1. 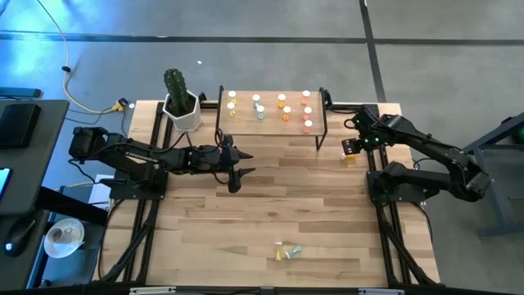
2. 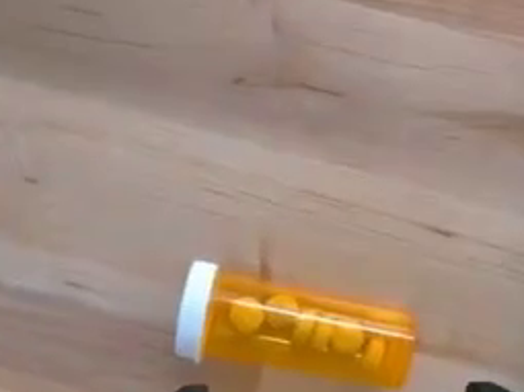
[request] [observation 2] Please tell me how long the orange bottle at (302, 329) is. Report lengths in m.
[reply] 0.066 m
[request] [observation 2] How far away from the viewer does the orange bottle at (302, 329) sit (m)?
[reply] 0.186 m
